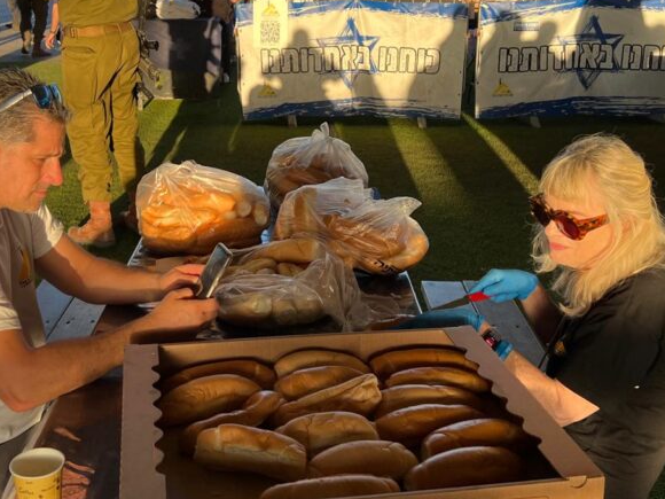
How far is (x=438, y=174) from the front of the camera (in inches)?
290

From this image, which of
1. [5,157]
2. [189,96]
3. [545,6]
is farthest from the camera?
[189,96]

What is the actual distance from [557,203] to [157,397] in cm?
124

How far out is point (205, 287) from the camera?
2.59 m

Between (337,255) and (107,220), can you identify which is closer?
(337,255)

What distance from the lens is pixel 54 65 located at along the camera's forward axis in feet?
41.9

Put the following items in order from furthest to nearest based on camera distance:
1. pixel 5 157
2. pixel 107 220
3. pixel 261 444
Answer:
1. pixel 107 220
2. pixel 5 157
3. pixel 261 444

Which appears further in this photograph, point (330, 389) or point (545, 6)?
point (545, 6)

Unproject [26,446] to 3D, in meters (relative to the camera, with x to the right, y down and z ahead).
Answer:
(-0.80, 0.52, 2.11)

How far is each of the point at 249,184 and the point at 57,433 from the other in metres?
1.71

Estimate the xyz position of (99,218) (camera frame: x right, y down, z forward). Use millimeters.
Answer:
(-1588, -211, 5378)

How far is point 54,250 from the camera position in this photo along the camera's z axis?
2751mm

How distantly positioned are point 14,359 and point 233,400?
57 centimetres

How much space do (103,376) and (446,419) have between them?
40.3 inches

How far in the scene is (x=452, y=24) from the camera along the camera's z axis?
883 cm

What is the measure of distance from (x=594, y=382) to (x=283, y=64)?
7394 millimetres

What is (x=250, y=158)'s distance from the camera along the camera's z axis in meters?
7.80

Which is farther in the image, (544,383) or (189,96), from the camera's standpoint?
(189,96)

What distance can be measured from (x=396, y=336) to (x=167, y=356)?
0.59 meters

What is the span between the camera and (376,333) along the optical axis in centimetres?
214

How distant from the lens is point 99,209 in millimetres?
5373

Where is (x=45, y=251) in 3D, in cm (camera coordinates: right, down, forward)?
(-100, 1, 275)

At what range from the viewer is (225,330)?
2454 mm
